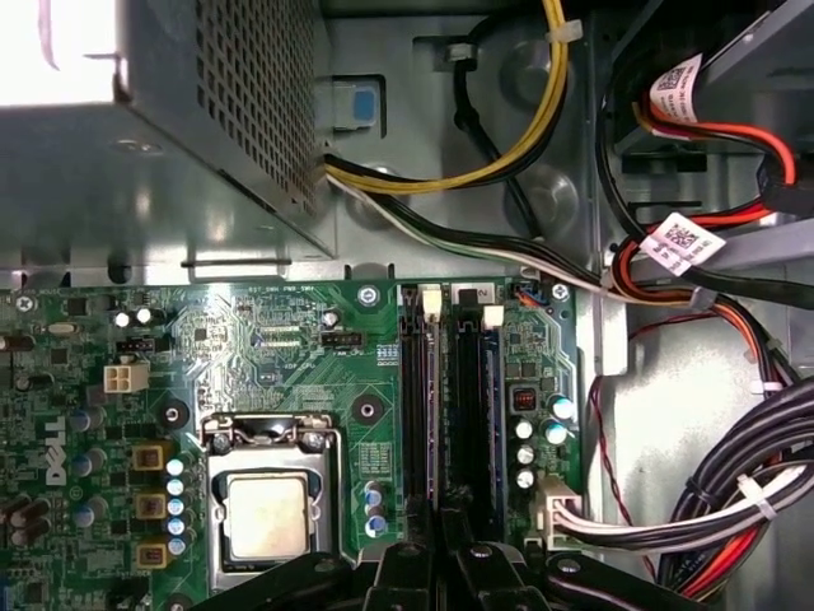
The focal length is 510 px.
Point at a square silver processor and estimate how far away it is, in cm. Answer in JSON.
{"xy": [267, 528], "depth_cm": 18.6}
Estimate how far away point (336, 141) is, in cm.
20.4
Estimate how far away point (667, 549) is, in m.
0.143
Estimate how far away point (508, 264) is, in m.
0.196
